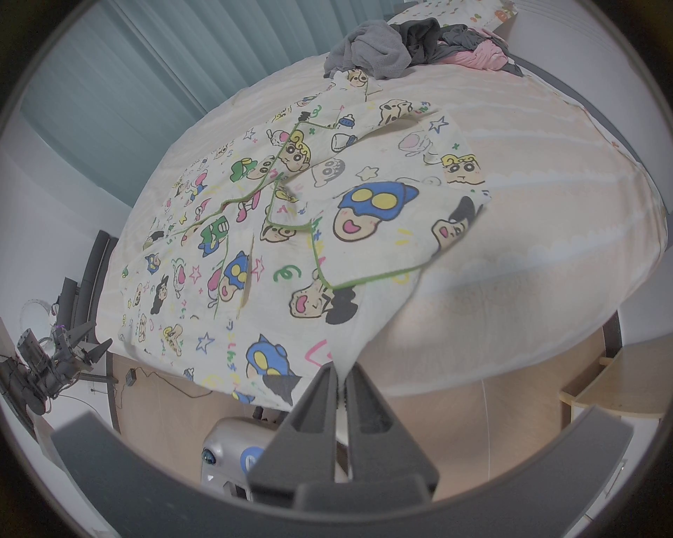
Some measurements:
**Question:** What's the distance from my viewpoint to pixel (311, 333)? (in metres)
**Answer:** 0.110 metres

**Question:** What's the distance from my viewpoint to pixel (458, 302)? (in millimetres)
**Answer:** 105 millimetres

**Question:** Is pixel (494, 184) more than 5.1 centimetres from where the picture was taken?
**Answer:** Yes

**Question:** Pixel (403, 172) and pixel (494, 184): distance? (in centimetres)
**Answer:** 8.6 centimetres

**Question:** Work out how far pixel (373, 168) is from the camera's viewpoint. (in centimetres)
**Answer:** 16.3 centimetres

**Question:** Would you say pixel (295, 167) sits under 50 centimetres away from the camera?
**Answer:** Yes

